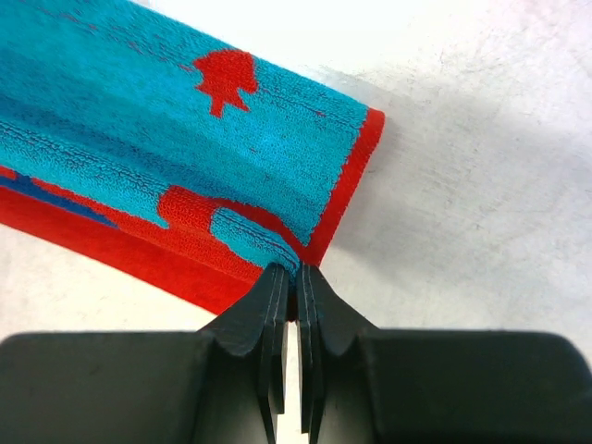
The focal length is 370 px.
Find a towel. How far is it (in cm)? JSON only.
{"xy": [181, 161], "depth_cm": 16.3}
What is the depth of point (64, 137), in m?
0.160
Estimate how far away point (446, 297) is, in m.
0.204
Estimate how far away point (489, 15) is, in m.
0.153
